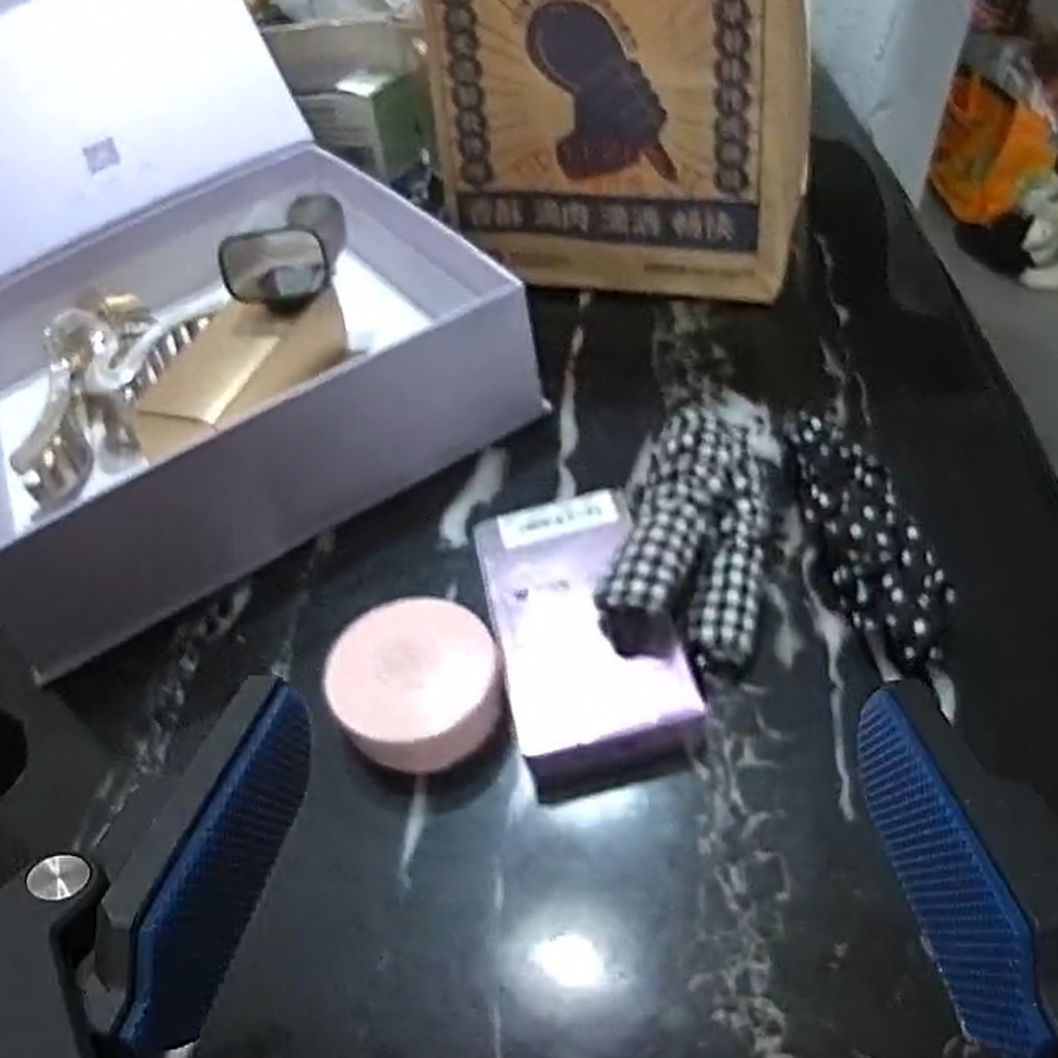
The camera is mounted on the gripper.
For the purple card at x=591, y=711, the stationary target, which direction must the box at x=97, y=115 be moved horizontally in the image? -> Right.
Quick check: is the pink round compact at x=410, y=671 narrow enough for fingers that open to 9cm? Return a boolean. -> True
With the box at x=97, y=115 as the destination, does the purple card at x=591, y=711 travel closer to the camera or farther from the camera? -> Farther.
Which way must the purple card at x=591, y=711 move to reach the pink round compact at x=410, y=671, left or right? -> Left.
